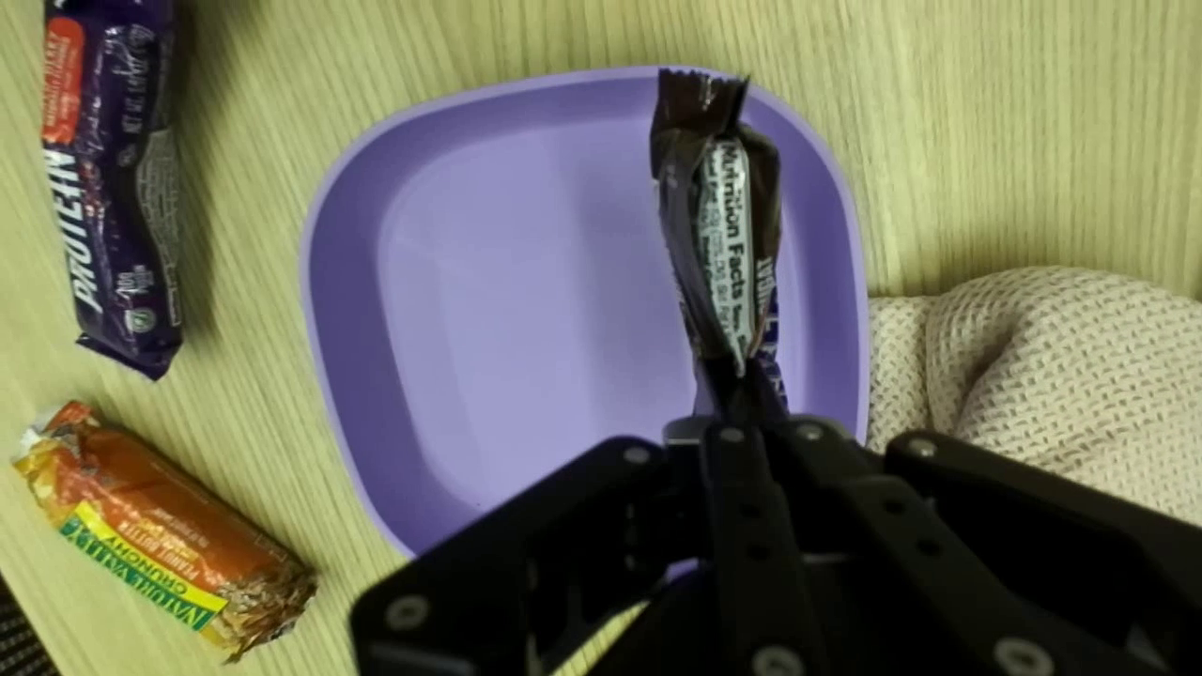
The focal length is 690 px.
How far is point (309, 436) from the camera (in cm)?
27.7
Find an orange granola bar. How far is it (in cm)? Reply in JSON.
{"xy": [164, 539], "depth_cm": 26.5}
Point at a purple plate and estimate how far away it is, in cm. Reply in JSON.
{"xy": [507, 283], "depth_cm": 25.3}
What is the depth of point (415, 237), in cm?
24.8
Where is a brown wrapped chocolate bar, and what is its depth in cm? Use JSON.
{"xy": [718, 216], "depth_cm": 14.8}
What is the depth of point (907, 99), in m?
0.23
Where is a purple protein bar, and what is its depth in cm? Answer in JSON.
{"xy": [117, 198], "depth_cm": 22.1}
